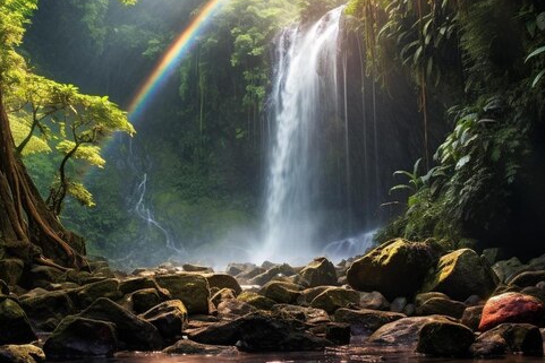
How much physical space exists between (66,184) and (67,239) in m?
2.96

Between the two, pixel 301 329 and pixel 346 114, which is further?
pixel 346 114

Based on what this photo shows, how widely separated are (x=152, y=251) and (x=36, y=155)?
702cm

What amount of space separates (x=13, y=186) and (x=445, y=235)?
27.1ft

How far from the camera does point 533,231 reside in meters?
11.0

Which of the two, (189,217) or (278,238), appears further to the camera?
(189,217)

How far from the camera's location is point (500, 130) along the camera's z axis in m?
10.8

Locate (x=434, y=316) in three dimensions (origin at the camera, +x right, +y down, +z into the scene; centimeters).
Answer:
(195, 162, 738)

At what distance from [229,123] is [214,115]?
1074mm

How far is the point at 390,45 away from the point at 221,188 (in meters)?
17.0

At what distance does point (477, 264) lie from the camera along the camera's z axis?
28.0 feet

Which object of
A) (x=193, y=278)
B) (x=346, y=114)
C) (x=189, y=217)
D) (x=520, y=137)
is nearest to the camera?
(x=193, y=278)

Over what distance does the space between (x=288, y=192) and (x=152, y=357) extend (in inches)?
712

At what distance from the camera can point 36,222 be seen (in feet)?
37.4

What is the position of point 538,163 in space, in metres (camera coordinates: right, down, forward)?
(4.54, -0.31, 10.56)

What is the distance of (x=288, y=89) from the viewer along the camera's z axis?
23225 millimetres

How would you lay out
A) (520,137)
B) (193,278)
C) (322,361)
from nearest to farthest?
(322,361) < (193,278) < (520,137)

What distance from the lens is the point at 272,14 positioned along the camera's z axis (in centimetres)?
2770

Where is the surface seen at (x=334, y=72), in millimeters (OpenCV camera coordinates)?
(2133, -3736, 20933)

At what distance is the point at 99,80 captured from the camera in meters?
34.7

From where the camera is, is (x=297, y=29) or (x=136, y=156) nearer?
(x=297, y=29)

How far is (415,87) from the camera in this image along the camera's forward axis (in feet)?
52.2

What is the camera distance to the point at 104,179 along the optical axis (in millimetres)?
31085
